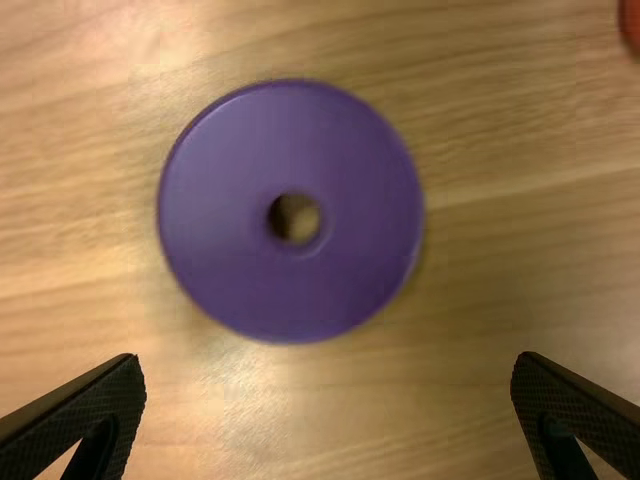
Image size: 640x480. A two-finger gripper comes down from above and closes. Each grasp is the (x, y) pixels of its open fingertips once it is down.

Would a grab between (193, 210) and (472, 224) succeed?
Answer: No

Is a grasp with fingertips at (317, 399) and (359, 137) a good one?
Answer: No

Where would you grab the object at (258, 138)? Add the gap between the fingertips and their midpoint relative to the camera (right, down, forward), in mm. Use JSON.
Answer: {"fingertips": [[144, 184], [431, 242]], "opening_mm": 90, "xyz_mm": [-10, -7, 121]}

